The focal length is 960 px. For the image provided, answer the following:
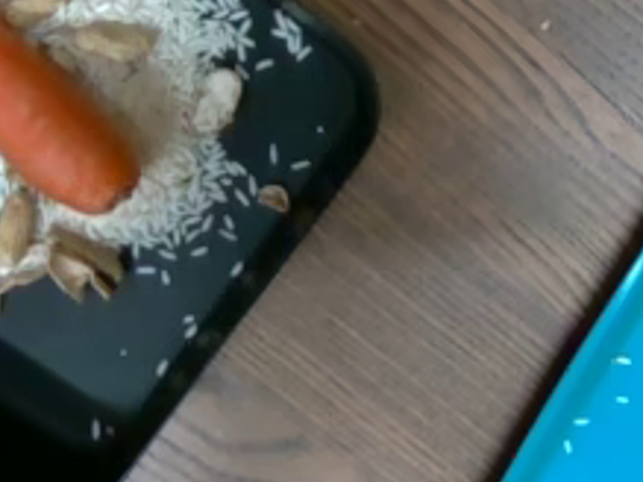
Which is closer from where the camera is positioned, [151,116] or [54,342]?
[151,116]

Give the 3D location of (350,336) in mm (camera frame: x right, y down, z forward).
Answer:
(11, 34, 342)

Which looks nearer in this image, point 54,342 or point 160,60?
point 160,60

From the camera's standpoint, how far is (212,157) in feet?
1.078

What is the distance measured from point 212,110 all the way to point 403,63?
6.4cm

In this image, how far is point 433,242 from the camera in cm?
33.1

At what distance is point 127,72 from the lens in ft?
1.052

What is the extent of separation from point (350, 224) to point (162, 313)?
0.071m

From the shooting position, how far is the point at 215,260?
1.110 ft

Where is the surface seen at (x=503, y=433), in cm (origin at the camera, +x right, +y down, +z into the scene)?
(6.6, 7.0, 34.3)

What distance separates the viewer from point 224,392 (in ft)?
1.155

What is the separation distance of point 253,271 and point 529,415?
0.111 m

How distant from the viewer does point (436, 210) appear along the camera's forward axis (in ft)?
1.078

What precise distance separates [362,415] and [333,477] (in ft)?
0.087

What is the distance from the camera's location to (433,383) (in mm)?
342

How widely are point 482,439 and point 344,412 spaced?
51mm

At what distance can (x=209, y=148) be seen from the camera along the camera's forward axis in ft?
1.075

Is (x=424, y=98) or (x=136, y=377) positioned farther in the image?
(x=136, y=377)

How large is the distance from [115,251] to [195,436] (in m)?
0.072

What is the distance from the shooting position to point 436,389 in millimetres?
343

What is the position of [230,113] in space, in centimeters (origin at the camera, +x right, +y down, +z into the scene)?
(-2.8, -4.2, 32.4)
